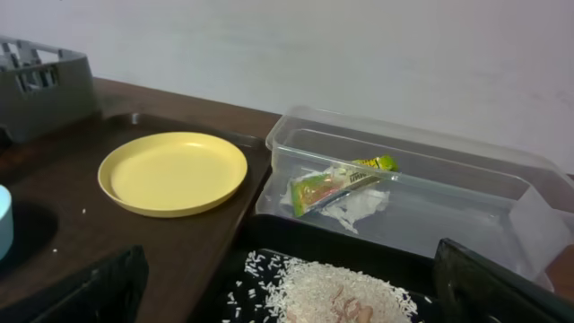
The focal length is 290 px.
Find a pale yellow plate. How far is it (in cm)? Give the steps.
Pixel: (172, 174)
Edges: (98, 174), (245, 174)
Span in the image = 245 − 98 = 147 px
True span ≈ 18.1 cm
Distance = focal length × true span / span in the image = 290 × 18.1 / 147 = 35.7 cm
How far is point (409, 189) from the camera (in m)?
0.323
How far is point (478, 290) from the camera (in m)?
0.069
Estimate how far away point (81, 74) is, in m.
0.495
